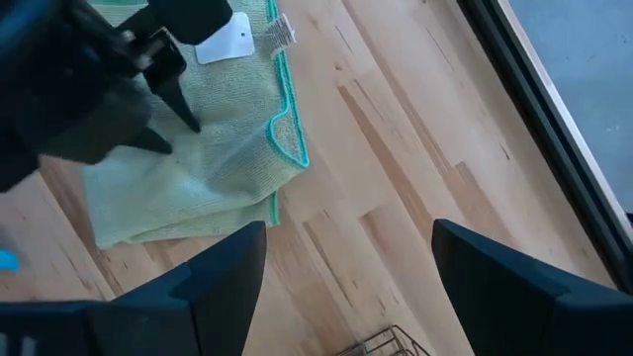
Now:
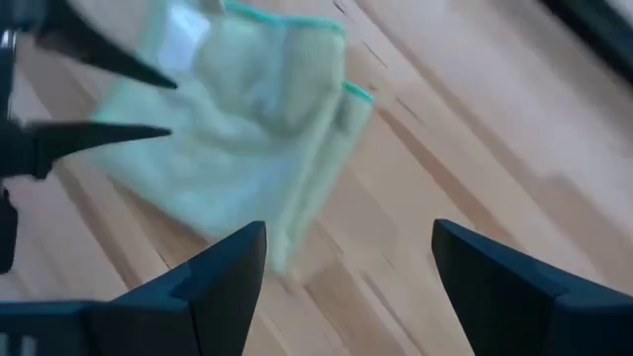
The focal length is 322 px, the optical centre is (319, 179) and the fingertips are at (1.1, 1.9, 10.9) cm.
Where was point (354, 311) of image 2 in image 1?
[293, 253]
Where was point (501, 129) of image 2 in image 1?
[430, 120]
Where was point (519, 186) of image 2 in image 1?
[435, 167]
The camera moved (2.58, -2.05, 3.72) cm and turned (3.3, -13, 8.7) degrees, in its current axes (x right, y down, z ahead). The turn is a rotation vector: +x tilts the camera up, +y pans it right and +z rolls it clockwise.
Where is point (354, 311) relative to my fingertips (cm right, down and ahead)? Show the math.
Same point in image 1: (293, 253)
Lens distortion: small
Corrected for the turn = (293, 253) rotated by (-3.3, 13, -8.7) degrees = (380, 271)
Shift in y = 271 - 311 = -40 px
Pixels from centre = 271 - 179 = 92 px
Depth = (focal length * move down - pixels from centre * move ahead) / shift = (322 * (-2.05) - 92 * 3.72) / (-40) = (-660.1 - 342.24) / (-40) = -1002.34 / (-40) = 25.1 cm
Right of the camera = (x - centre x) * depth / focal length = (354 - 319) * 25.1 / 322 = 2.7 cm
Down from the camera = (y - centre y) * depth / focal length = (311 - 179) * 25.1 / 322 = 10.3 cm
From the fingertips = (right, down, depth) - fingertips = (2.7, 10.3, 25.1) - (1.1, 1.9, 10.9) = (1.6, 8.4, 14.2) cm
Between the fingers? no
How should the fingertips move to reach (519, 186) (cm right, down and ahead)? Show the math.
Same point in image 1: (435, 167)
Lens distortion: small
Corrected for the turn = (435, 167) rotated by (-3.3, 13, -8.7) degrees = (524, 160)
Shift in y = 160 - 186 = -26 px
Pixels from centre = 160 - 179 = -19 px
Depth = (focal length * move down - pixels from centre * move ahead) / shift = (322 * (-2.05) - (-19) * 3.72) / (-26) = (-660.1 - (-70.68)) / (-26) = -589.42 / (-26) = 22.7 cm
Right of the camera = (x - centre x) * depth / focal length = (519 - 319) * 22.7 / 322 = 14.1 cm
Down from the camera = (y - centre y) * depth / focal length = (186 - 179) * 22.7 / 322 = 0.5 cm
From the fingertips = (right, down, depth) - fingertips = (14.1, 0.5, 22.7) - (1.1, 1.9, 10.9) = (13.0, -1.4, 11.8) cm
Between the fingers? no
